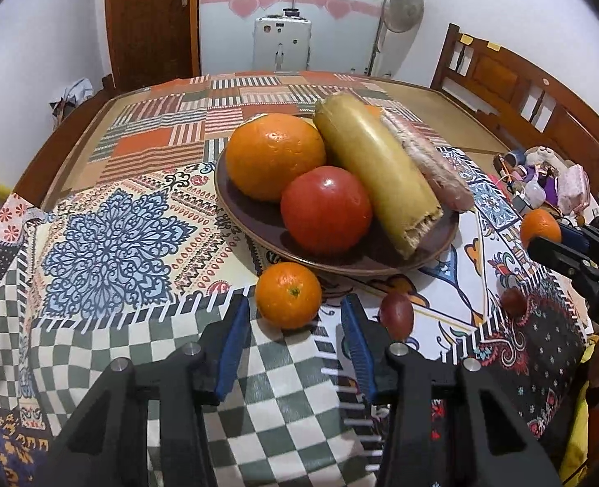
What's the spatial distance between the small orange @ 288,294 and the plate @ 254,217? 6.3 cm
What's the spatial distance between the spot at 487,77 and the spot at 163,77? 265.7 cm
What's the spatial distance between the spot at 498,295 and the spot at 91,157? 88.6 cm
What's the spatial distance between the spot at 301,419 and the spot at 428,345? 8.4 cm
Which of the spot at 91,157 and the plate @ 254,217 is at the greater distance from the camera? the spot at 91,157
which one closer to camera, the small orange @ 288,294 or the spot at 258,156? the small orange @ 288,294
